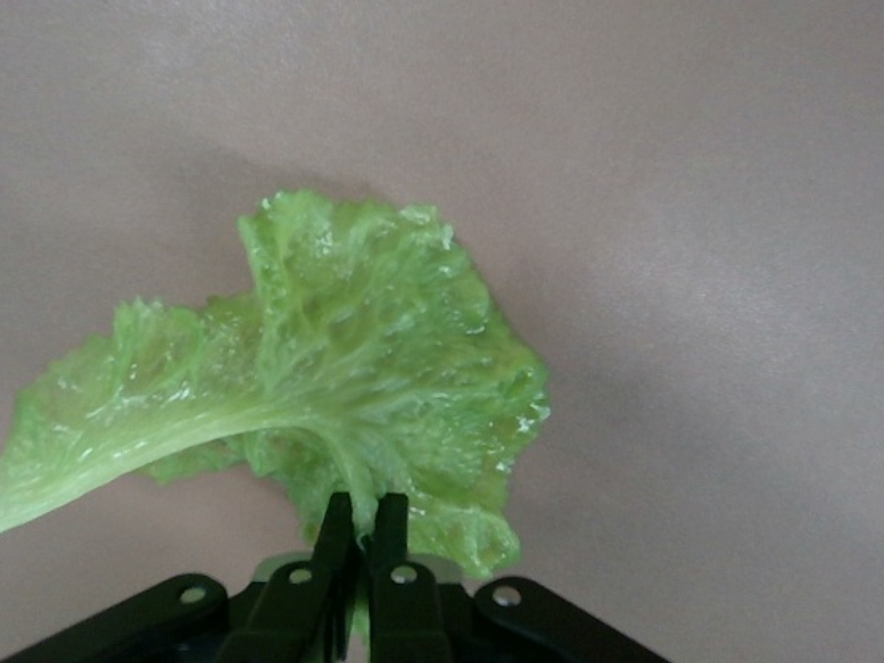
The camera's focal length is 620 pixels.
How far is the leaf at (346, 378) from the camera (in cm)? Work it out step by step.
Actual size ~ 12.5 cm
Edges: (63, 356), (547, 395)
Size in the image = sqrt((547 - 63)**2 + (395 - 356)**2) = 486 px
Distance from the camera = focal length * actual size / size in the image = 620 * 12.5 / 486 = 15.9 cm
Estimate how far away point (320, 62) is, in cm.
18.4
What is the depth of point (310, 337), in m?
0.147
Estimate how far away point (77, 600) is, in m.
0.222
